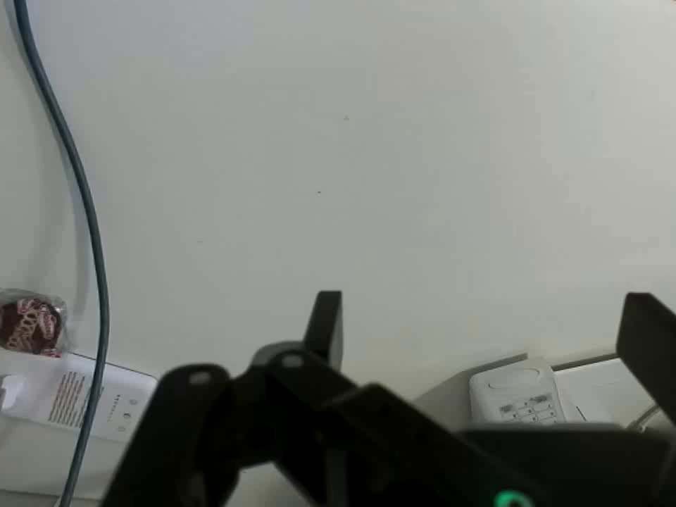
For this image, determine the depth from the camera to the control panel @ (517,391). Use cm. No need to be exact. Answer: 61
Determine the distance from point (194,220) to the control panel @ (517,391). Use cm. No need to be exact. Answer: 42
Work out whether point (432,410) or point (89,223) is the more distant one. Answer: point (432,410)
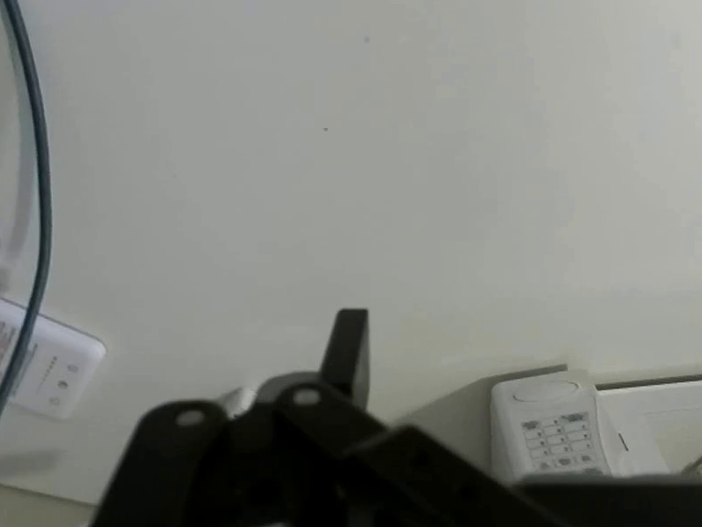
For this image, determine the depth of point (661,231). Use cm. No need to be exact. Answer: 59
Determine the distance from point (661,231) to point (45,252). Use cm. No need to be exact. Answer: 57
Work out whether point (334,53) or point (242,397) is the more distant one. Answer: point (242,397)
